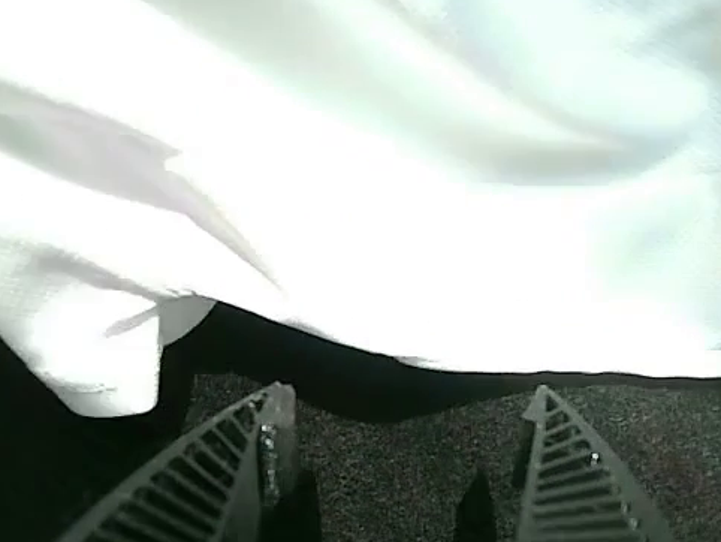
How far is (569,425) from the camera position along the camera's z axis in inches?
4.64

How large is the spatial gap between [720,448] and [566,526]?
0.11 meters

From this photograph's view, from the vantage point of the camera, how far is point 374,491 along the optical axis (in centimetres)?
17.2

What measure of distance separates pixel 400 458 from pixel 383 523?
1.6 cm

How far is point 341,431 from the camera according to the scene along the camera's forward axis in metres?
0.17

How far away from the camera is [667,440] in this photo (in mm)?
184

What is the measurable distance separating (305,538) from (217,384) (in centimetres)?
4.4

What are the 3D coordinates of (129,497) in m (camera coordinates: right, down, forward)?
(-0.033, 0.033, 0.096)

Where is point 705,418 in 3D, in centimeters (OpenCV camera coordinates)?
(9.0, 3.9, 18.4)

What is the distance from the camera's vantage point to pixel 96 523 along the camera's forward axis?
0.09 metres

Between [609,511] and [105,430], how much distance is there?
0.398ft

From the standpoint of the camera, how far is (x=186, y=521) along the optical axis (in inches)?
3.71

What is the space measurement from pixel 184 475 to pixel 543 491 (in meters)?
0.05

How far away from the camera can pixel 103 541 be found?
0.09 metres

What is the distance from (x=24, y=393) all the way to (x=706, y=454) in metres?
0.18

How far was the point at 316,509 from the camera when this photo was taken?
169mm

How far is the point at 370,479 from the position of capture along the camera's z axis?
17.2 centimetres

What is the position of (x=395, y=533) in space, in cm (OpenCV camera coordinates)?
(0.9, 6.6, 17.0)
